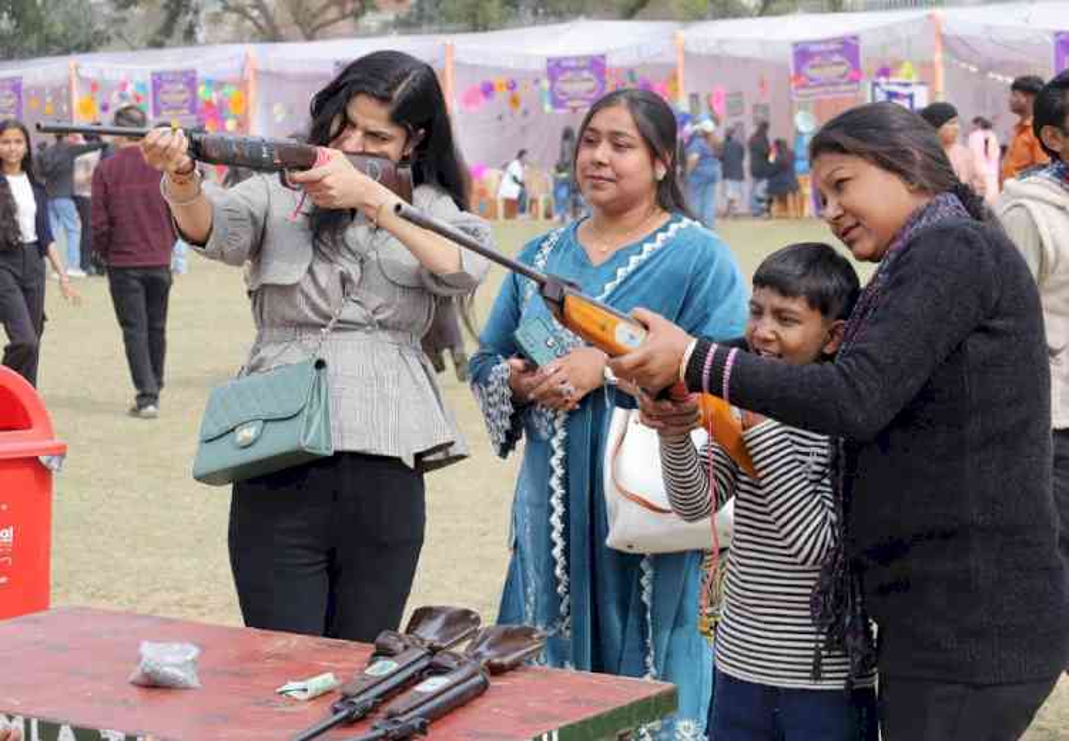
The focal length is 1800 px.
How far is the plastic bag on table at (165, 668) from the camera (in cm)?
282.8
